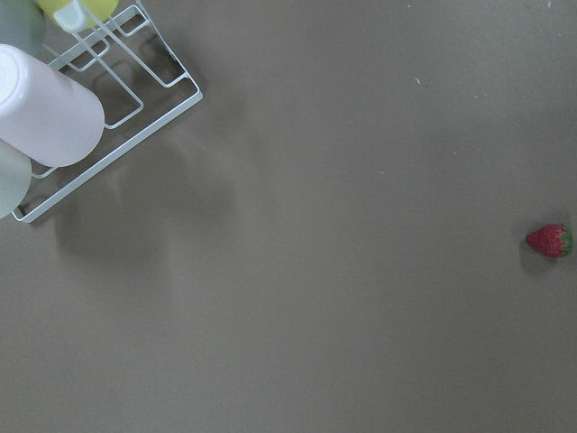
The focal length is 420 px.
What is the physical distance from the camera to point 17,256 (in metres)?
0.428

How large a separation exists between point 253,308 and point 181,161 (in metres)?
0.169

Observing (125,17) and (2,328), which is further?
(125,17)

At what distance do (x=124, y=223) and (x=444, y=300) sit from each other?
32.2 centimetres

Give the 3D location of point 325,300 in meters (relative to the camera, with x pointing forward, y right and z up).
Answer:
(0.400, 0.034, -0.078)

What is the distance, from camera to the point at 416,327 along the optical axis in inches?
15.36

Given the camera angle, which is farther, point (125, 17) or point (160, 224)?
point (125, 17)

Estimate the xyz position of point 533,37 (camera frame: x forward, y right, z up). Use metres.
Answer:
(0.435, 0.255, 0.189)

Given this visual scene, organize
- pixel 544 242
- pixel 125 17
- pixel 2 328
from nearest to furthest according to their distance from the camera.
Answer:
pixel 544 242
pixel 2 328
pixel 125 17

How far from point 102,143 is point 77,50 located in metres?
0.111

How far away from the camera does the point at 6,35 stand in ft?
1.132

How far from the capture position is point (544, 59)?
0.430 metres

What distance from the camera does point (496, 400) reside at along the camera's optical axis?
37.4 centimetres

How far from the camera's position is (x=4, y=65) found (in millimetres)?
281

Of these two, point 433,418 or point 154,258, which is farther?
point 154,258

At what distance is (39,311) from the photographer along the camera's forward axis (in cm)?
41.7

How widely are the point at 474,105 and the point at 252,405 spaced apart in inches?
14.39

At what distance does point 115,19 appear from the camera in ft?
1.493

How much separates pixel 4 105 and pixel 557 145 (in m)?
0.475

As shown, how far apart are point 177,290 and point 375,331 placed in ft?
0.639

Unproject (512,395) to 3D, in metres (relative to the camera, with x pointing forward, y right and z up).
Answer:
(0.374, 0.200, -0.158)

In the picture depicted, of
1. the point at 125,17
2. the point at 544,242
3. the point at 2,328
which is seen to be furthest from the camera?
the point at 125,17

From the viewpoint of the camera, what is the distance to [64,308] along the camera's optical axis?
415 mm
